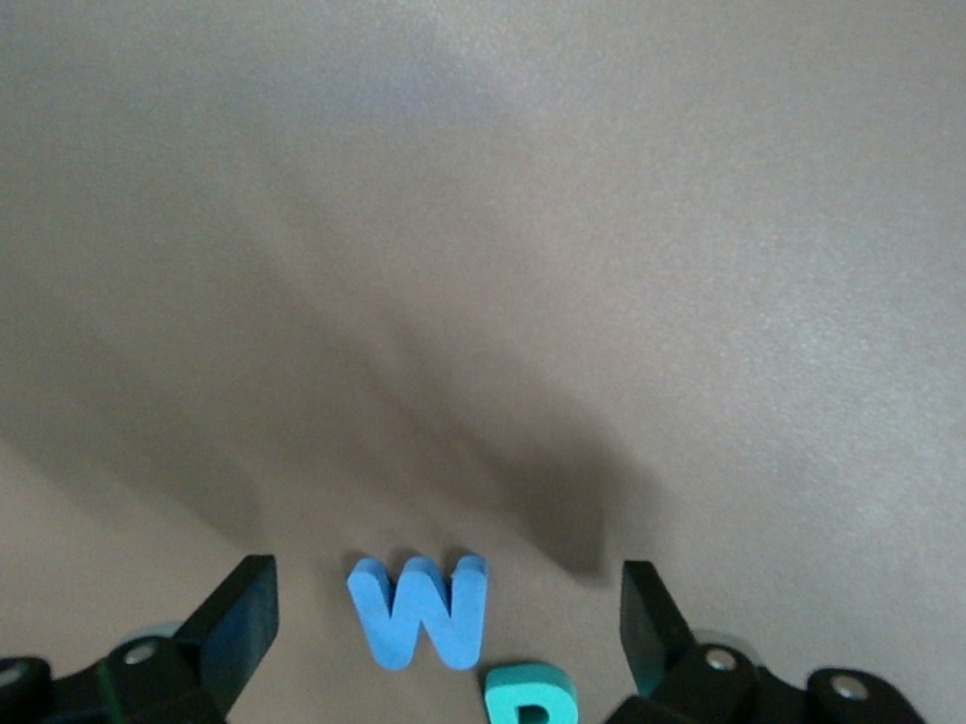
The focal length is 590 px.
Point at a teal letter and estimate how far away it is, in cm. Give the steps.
Pixel: (532, 699)
Endpoints: (483, 693), (575, 693)
Apparent size = 575 - 483 = 92 px
True size ≈ 2.5 cm
Distance = focal length · true size / apparent size = 590 · 2.5 / 92 = 16.0 cm
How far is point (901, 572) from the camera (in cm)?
14.8
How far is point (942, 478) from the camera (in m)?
0.142
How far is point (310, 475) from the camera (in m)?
0.159
